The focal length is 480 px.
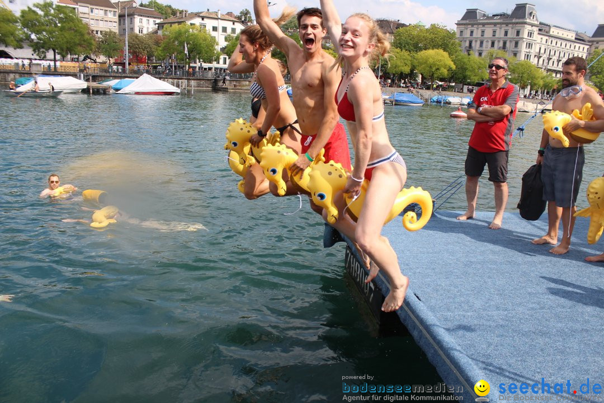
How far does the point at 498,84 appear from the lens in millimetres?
7820

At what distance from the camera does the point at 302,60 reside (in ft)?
18.3

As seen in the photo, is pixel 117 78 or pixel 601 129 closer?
pixel 601 129

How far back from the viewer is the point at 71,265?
837cm

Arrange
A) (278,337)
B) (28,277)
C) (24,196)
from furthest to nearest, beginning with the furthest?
(24,196), (28,277), (278,337)

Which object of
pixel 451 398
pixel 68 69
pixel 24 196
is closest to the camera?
pixel 451 398

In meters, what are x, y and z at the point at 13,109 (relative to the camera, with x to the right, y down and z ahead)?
(-20.43, -6.51, 33.81)

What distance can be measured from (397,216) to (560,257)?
271cm

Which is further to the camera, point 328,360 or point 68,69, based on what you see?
point 68,69

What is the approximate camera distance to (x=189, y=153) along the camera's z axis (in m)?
20.3

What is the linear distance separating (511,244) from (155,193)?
961cm

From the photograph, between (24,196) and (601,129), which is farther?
(24,196)

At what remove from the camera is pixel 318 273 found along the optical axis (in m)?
8.21

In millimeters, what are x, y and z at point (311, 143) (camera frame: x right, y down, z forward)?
(116, -694, 5676)

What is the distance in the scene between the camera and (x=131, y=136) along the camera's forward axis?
80.5ft

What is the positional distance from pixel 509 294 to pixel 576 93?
11.3ft

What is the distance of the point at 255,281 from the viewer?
308 inches

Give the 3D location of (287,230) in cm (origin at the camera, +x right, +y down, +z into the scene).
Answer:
(-31, 64, 1041)

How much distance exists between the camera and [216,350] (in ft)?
19.6

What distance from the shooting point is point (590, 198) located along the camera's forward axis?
21.5ft

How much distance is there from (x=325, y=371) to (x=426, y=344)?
155cm

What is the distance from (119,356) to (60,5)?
3352 inches

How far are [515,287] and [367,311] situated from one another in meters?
2.12
